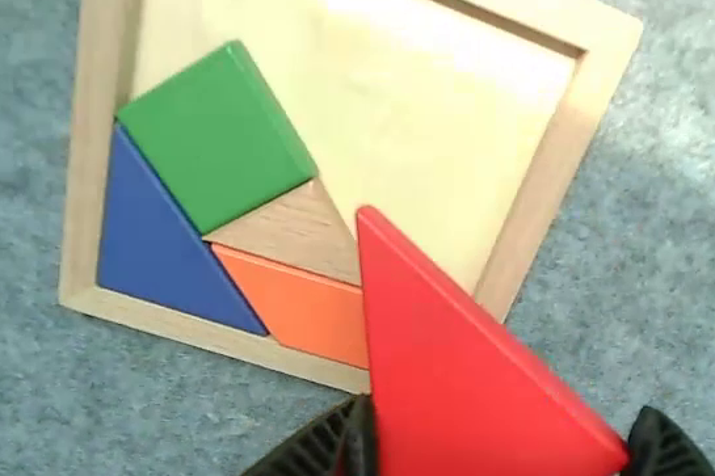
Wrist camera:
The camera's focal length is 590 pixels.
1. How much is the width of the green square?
Around 0.035 m, I'd say.
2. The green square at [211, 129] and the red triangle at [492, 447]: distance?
Straight line: 0.099 m.
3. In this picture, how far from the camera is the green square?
About 0.143 m from the camera.
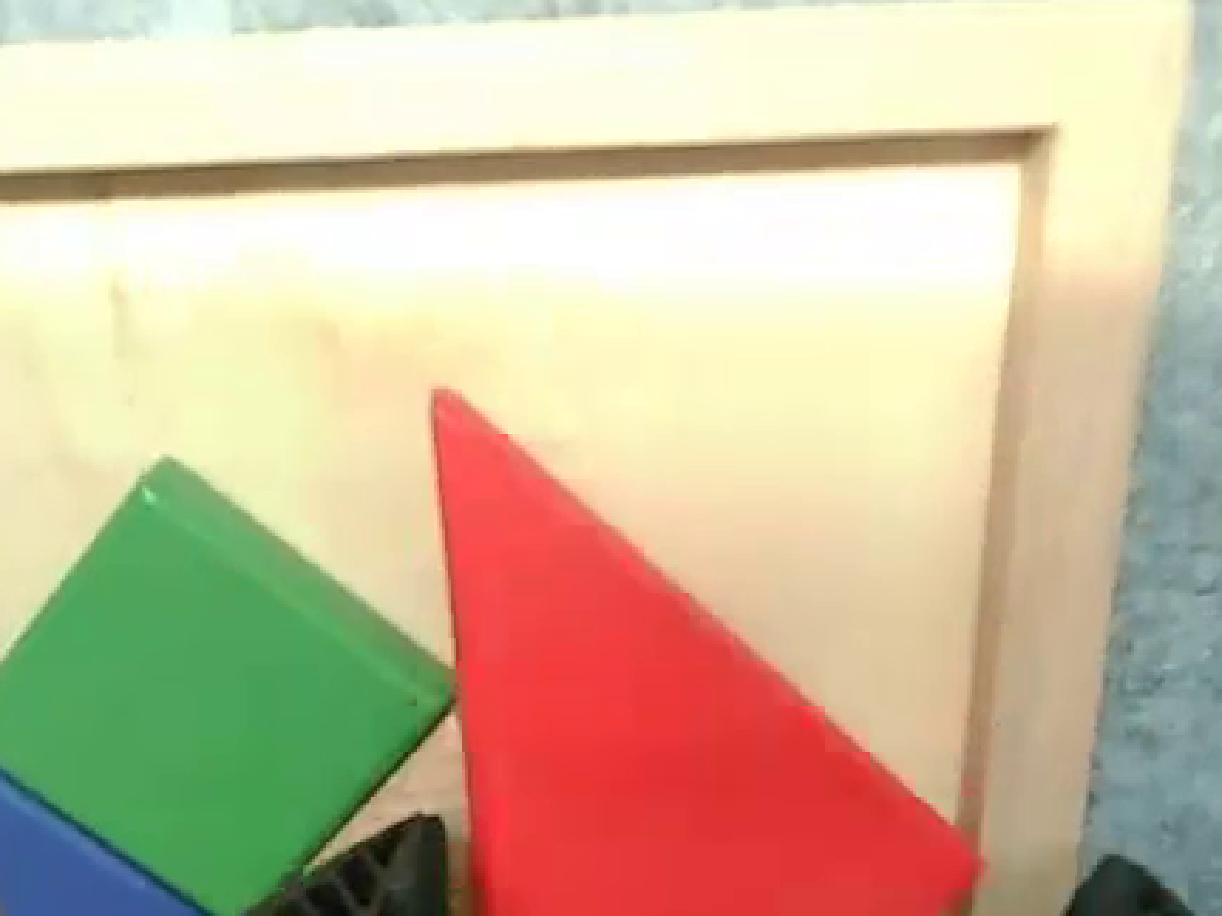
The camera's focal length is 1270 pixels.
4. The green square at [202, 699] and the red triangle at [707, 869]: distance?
Straight line: 0.050 m.
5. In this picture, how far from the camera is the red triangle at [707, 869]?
About 0.118 m from the camera.
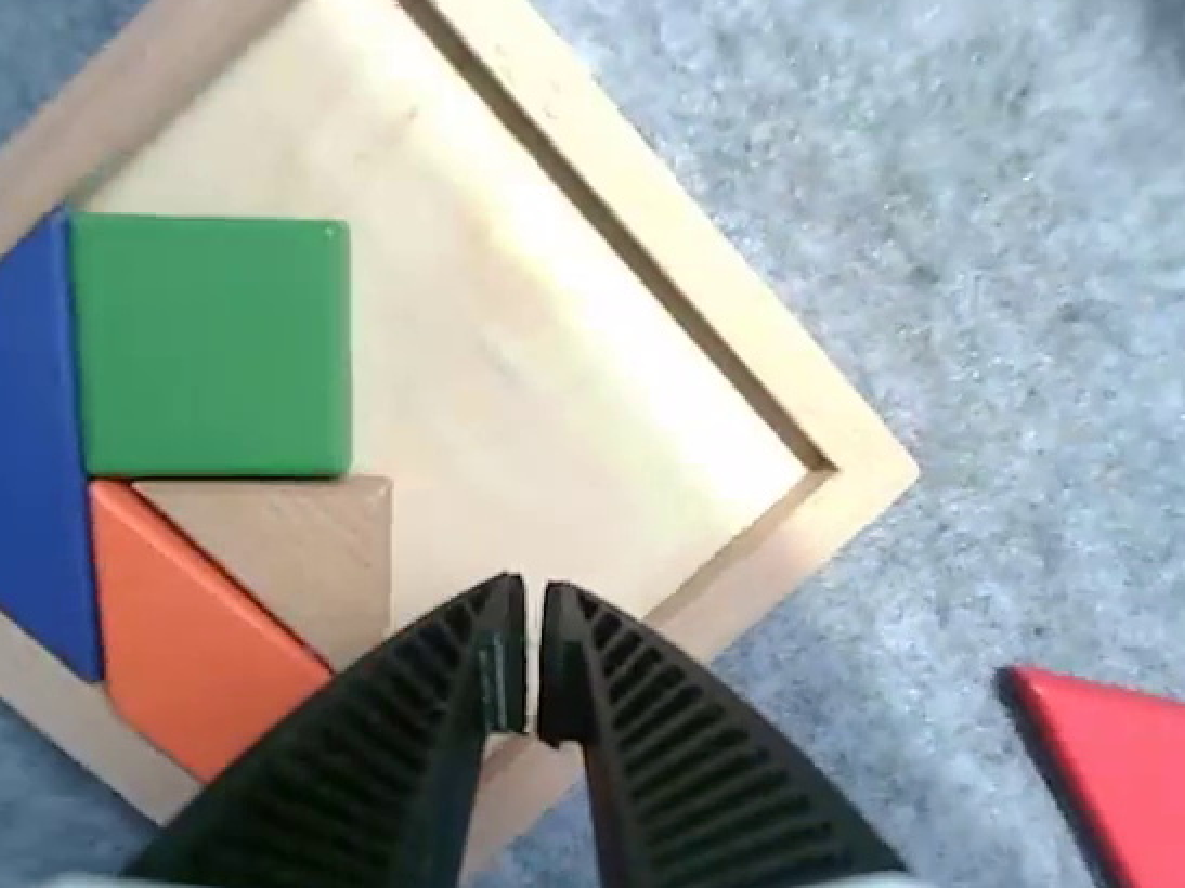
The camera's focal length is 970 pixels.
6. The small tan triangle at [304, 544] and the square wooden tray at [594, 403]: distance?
Straight line: 0.047 m.
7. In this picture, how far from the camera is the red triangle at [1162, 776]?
About 0.164 m from the camera.
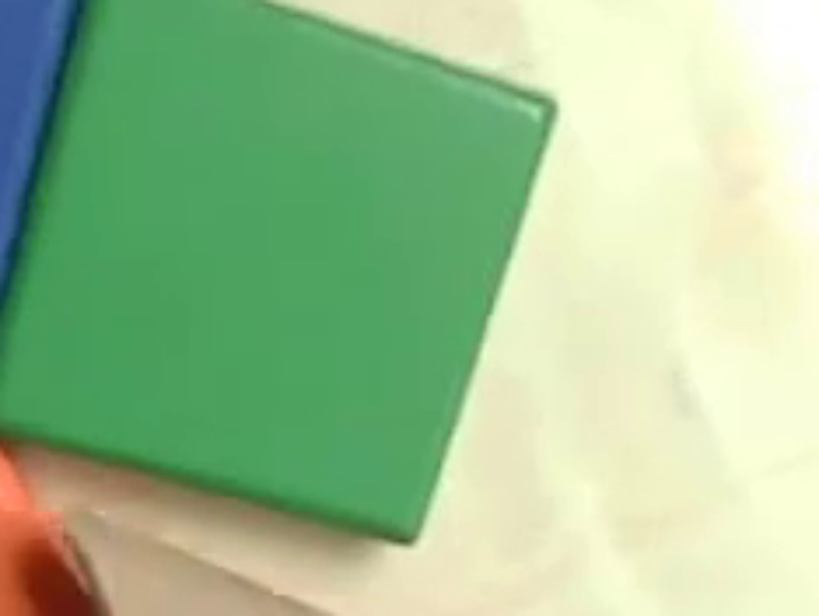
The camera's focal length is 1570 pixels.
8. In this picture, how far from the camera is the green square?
About 0.115 m from the camera.
